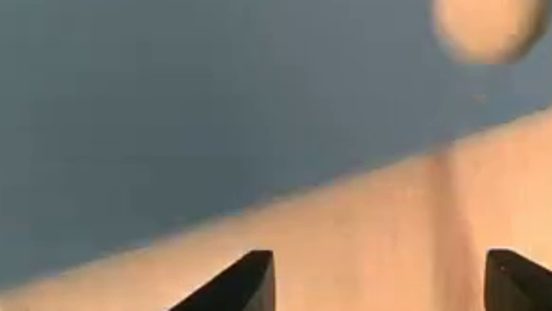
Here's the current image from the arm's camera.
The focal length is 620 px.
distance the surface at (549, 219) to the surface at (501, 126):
27 mm.
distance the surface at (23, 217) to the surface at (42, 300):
18 mm.
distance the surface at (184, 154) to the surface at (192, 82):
14 mm.
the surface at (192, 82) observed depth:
115 mm.
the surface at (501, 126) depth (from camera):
128 mm.
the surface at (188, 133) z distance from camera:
117 mm.
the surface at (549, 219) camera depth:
136 mm.
